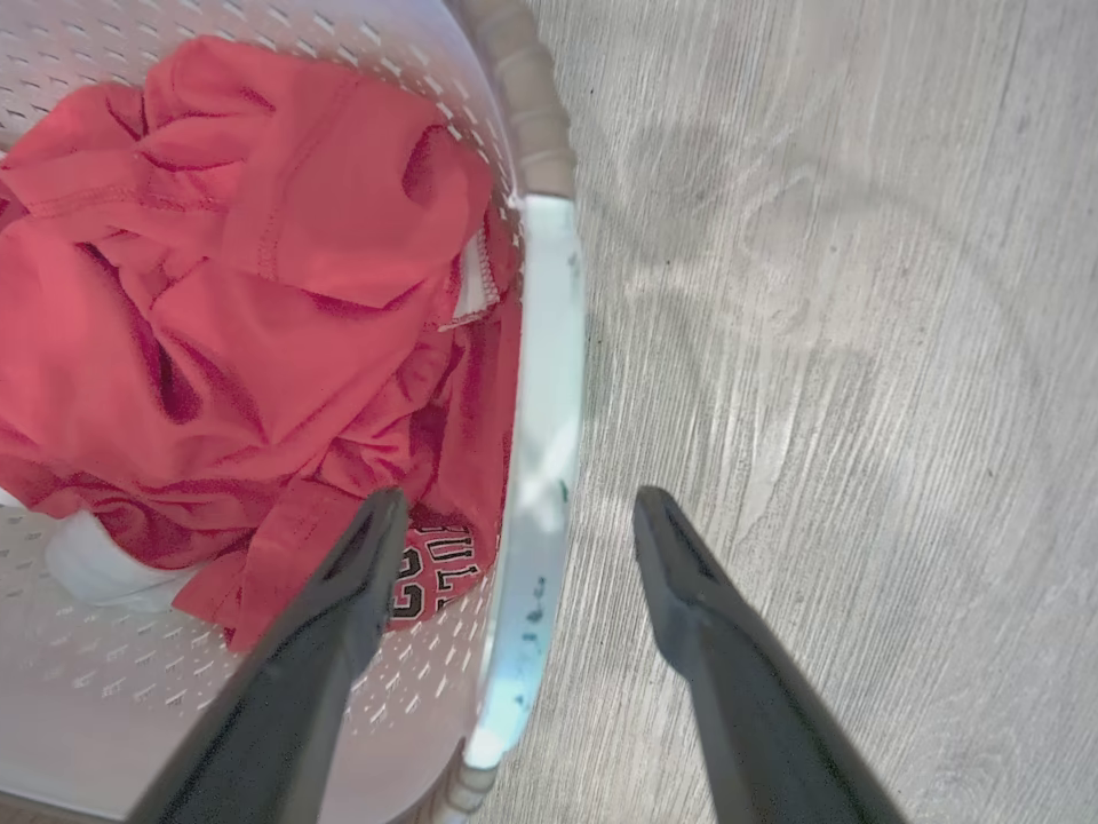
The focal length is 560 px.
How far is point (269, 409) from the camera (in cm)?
19.7
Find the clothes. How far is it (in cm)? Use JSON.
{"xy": [239, 299], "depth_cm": 18.8}
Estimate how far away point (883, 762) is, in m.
0.291
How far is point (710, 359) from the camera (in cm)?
27.4
